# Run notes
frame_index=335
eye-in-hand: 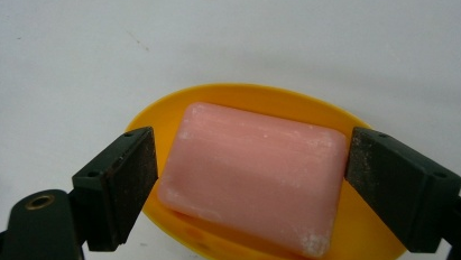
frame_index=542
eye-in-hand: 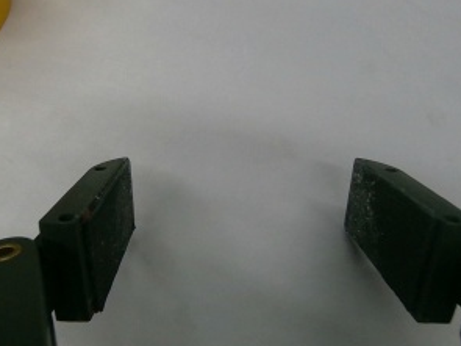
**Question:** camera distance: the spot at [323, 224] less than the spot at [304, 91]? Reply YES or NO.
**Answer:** YES.

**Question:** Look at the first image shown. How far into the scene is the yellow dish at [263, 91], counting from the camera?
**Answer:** 115 millimetres.

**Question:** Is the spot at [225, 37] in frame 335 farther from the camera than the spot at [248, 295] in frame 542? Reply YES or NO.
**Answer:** YES.

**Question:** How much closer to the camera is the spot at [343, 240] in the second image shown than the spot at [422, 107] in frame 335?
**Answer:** 38 millimetres.

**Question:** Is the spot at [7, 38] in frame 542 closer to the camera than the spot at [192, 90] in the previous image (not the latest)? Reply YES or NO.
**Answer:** NO.

